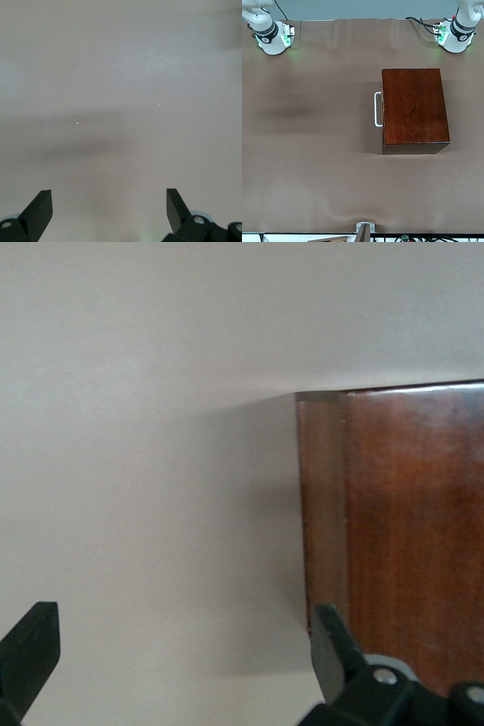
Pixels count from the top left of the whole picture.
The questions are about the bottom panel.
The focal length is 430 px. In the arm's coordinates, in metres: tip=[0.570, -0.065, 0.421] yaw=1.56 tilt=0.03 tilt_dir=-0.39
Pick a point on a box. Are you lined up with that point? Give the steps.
Box: at (442, 539)
Spot straight below the gripper: (208, 472)
Error right in the image: about 0.211 m
Error up in the image: about -0.034 m
Image right, in the arm's axes = (cos(yaw), sin(yaw)) = (cos(1.56), sin(1.56)) = (0.011, 1.000)
Image up, in the arm's axes = (-sin(yaw), cos(yaw)) = (-1.000, 0.011)
Move = error right * image right + error up * image up = 0.211 * (0.011, 1.000) + (-0.034) * (-1.000, 0.011) = (0.036, 0.211) m
New position = tip + move = (0.570, -0.065) + (0.036, 0.211) = (0.606, 0.146) m
Distance to move = sqrt(0.036^2 + 0.211^2) = 0.214 m
Lined up (within 0.02 m)? 0.214 >= 0.02, so no
